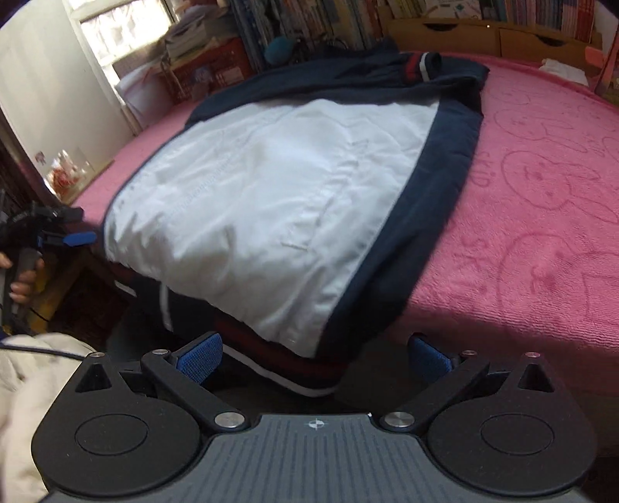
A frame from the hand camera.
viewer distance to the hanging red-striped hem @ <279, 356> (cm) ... 21.1
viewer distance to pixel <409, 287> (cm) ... 15.2
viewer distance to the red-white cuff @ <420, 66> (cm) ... 30.5
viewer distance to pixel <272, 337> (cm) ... 20.1
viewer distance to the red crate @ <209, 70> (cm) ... 65.5
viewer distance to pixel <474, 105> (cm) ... 23.9
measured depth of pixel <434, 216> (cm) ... 16.8
